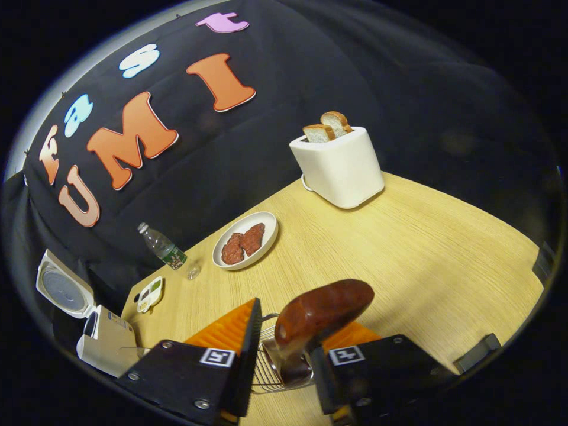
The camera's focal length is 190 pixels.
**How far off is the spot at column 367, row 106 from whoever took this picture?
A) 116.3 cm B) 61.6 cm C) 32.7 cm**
B) 61.6 cm

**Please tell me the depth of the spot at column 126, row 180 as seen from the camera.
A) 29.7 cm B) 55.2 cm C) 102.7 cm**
B) 55.2 cm

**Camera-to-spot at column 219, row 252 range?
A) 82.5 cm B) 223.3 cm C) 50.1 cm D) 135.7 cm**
C) 50.1 cm

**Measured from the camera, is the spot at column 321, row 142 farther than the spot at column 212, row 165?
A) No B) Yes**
A) No

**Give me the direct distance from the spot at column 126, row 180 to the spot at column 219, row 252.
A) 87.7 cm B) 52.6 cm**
B) 52.6 cm

